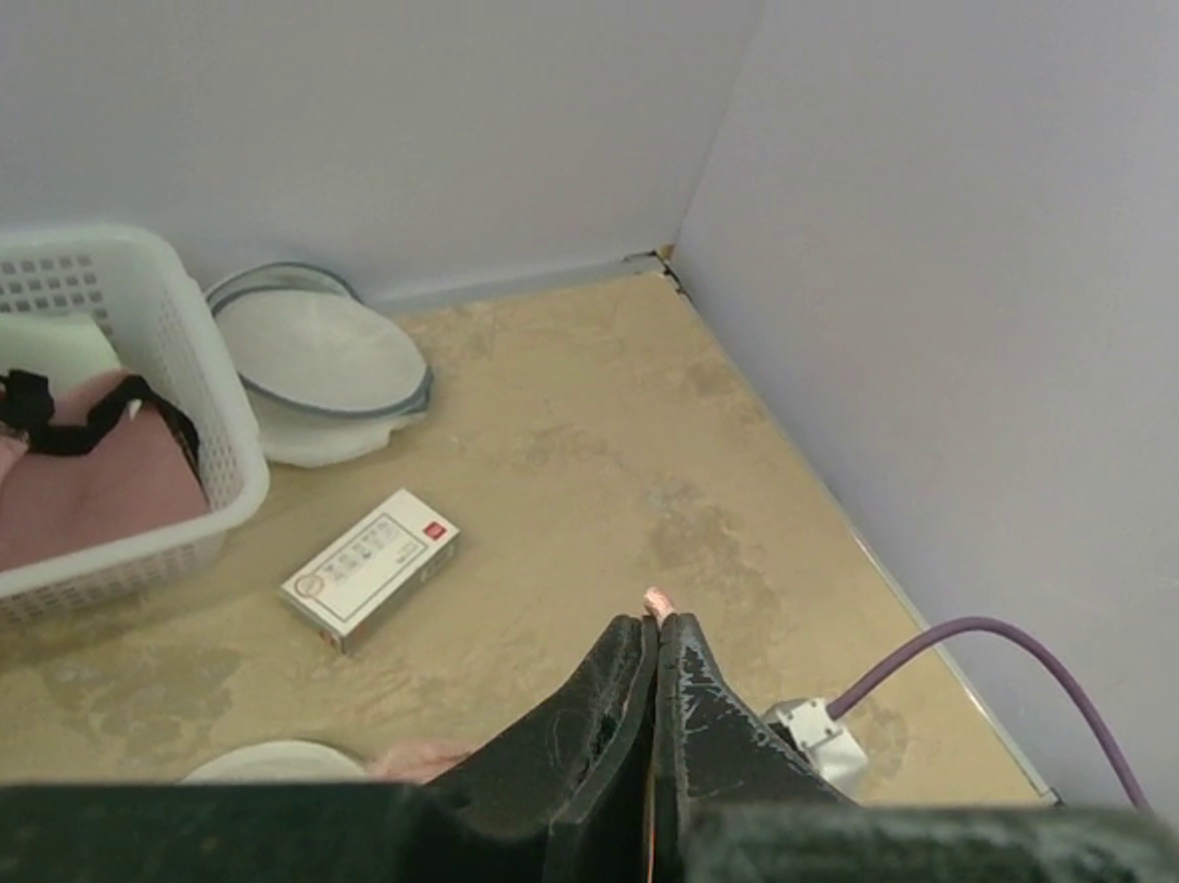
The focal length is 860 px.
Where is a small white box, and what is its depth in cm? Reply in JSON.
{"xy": [388, 554], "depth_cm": 58.5}
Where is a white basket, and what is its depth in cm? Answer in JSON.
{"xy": [106, 270], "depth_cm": 59.0}
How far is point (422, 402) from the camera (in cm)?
67.8
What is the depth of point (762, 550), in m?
0.732
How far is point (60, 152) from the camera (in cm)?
53.4
